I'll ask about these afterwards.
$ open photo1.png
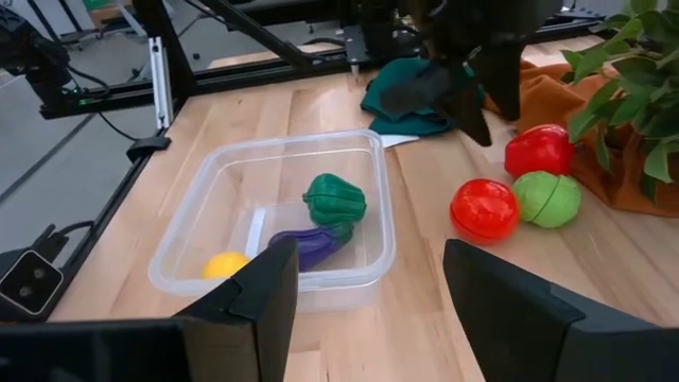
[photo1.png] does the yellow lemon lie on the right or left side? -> left
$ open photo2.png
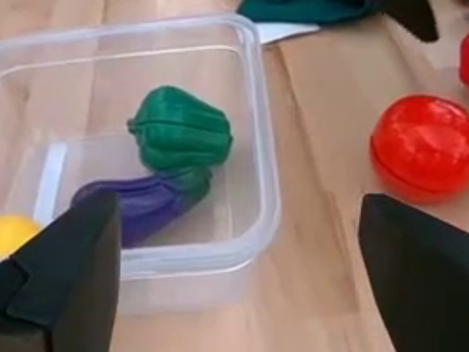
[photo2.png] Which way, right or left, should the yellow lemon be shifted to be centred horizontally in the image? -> right
